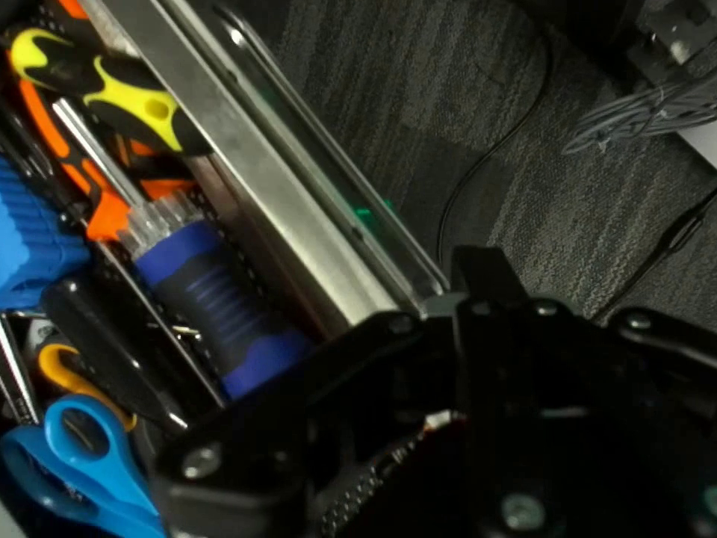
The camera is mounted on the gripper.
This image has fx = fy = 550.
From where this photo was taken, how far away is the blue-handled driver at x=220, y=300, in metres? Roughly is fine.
~0.22 metres

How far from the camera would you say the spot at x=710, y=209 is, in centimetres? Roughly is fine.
~85 centimetres

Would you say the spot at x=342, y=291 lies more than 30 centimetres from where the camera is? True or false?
false

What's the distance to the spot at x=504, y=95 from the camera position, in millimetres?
~931 millimetres

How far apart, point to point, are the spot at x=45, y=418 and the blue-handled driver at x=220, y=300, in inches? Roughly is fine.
~5 inches

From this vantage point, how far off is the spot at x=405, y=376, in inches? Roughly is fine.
~5 inches

